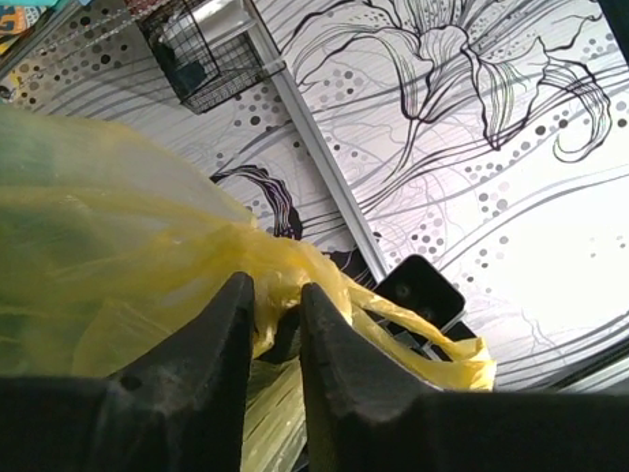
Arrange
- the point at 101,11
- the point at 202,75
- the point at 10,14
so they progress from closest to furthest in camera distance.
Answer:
the point at 10,14, the point at 202,75, the point at 101,11

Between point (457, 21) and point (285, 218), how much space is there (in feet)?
1.36

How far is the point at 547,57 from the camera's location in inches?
33.60

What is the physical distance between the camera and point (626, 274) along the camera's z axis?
884mm

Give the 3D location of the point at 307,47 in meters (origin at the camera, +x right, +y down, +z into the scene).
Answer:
(-0.012, -0.302, 0.844)

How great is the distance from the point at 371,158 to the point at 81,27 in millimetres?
518

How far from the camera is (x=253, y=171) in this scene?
862 millimetres

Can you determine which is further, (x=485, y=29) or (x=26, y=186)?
(x=485, y=29)

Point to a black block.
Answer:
[420,292]

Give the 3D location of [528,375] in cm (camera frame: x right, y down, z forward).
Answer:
(35.3, 23.1, 89.6)

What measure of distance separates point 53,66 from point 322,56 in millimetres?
440

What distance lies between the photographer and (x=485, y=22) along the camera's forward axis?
0.85 m

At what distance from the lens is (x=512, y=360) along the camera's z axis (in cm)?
89.3

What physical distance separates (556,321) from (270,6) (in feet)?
2.26

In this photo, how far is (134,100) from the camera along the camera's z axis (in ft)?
2.78

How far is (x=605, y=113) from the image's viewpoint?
86.3 centimetres

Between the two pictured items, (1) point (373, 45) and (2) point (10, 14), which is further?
(1) point (373, 45)

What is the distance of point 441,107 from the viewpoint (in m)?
0.86
